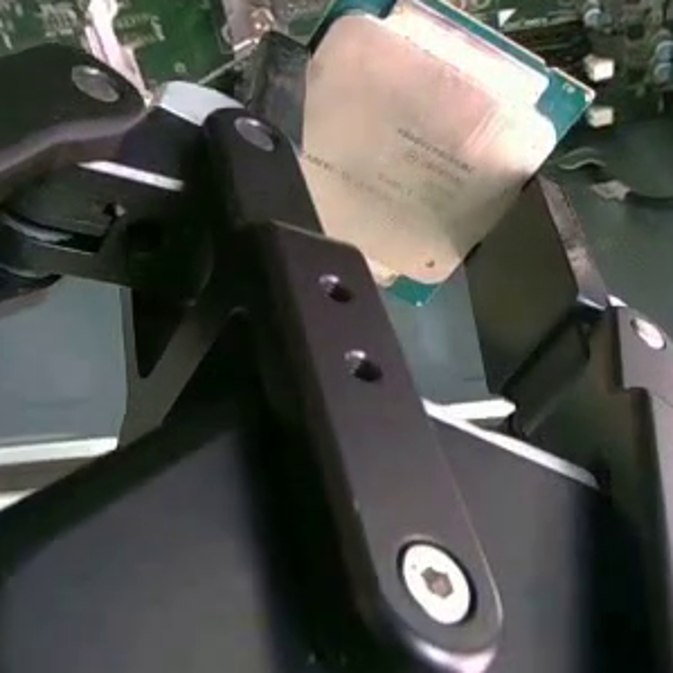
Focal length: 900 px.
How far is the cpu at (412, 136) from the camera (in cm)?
14.4
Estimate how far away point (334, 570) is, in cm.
6.1
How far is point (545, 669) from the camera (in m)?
0.07
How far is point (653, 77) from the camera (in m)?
0.35
